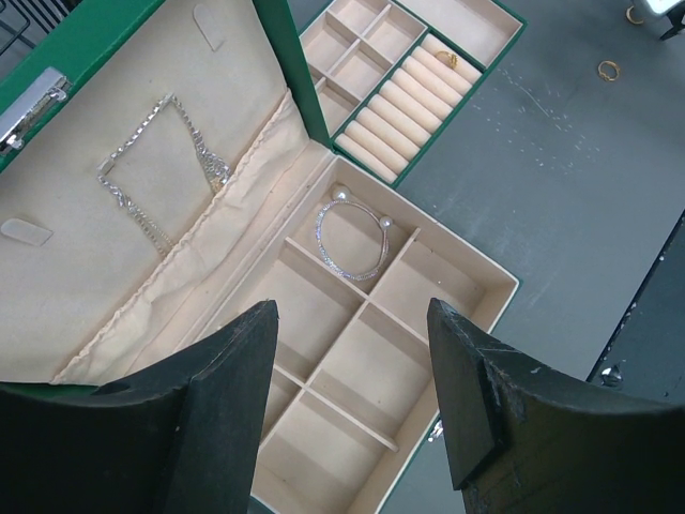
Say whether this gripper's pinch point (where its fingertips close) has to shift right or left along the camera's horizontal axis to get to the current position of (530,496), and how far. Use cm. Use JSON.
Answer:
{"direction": "right", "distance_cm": 2.9}

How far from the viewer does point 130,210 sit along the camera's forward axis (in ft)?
0.692

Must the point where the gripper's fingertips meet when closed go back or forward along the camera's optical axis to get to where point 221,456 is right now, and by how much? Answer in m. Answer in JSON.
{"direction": "back", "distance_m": 0.060}

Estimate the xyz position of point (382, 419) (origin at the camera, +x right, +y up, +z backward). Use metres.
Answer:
(0.028, -0.128, -0.332)

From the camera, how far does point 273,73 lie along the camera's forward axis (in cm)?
24.5

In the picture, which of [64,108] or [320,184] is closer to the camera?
[64,108]

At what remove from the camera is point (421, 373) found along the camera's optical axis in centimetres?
34.1

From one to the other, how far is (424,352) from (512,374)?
269 mm

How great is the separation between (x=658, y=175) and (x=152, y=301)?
451 millimetres

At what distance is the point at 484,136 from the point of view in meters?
0.390

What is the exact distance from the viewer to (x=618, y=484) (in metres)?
0.048

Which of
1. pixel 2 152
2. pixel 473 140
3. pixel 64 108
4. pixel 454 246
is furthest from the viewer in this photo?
pixel 473 140

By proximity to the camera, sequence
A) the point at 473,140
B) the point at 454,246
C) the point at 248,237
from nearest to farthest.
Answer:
1. the point at 248,237
2. the point at 454,246
3. the point at 473,140

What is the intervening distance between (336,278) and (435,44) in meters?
0.236

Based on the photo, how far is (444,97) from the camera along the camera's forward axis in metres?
0.373

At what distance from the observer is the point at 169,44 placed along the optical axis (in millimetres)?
180

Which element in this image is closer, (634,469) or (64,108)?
(634,469)

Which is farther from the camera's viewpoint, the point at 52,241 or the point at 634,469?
the point at 52,241

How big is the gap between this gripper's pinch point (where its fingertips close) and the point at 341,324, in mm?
200

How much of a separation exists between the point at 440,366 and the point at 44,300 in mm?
185

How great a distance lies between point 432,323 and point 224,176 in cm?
16.8

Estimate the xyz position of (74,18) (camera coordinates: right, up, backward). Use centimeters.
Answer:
(-9.8, 8.5, -14.7)

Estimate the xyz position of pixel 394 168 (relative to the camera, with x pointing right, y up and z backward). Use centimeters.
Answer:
(4.0, 7.6, -35.7)

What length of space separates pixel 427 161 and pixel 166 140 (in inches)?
9.47

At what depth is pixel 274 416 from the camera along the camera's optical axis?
1.078 feet

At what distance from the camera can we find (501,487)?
3.00 inches

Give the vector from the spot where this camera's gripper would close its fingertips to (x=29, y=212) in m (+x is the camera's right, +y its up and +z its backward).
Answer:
(-0.130, 0.037, -0.018)
